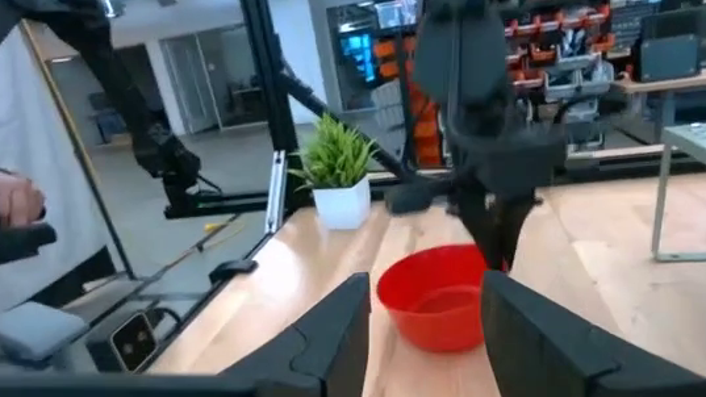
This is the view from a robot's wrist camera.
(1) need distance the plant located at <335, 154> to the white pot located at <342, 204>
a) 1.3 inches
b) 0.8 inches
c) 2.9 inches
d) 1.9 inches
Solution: c
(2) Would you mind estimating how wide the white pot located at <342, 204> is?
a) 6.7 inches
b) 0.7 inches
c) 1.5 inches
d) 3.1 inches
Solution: d
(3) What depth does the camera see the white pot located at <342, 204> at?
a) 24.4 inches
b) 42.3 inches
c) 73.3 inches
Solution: a
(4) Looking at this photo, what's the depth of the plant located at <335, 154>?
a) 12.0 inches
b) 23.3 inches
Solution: b
